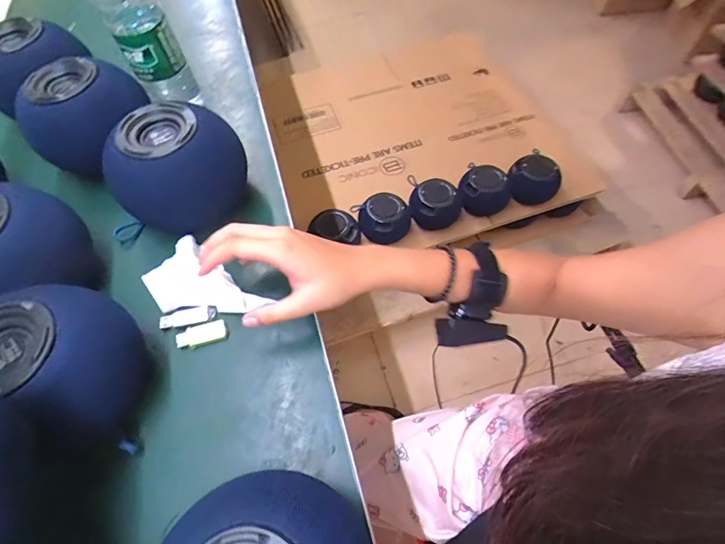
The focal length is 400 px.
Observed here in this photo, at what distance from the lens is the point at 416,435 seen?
0.52 meters

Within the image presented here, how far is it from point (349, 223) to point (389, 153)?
1.229ft

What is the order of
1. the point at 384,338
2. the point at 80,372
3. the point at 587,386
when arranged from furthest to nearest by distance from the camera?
the point at 384,338 → the point at 80,372 → the point at 587,386

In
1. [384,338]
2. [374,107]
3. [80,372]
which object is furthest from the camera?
[374,107]

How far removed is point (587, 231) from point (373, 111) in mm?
807

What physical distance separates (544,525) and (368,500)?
373 mm

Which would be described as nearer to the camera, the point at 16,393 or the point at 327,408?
the point at 16,393

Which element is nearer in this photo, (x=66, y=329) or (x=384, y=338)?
(x=66, y=329)

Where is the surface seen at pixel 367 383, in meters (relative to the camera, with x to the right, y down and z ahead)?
(0.014, 0.311, 1.111)

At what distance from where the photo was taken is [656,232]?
124.5cm

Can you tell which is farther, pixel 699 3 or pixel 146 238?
pixel 699 3

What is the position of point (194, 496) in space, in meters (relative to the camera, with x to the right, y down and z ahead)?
(-0.134, 0.179, 0.315)

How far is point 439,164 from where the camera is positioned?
1424 mm

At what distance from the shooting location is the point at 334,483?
310mm

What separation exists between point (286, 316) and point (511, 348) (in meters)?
0.83

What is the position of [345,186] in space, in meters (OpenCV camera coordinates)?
(-0.052, -0.253, 1.179)

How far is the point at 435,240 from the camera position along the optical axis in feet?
3.55

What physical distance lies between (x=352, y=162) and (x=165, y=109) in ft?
2.81

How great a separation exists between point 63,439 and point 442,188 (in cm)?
92.3

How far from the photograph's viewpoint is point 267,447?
1.089 ft

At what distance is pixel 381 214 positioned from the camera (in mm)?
1039

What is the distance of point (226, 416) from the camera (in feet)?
1.16

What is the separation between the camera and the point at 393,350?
1.11 meters
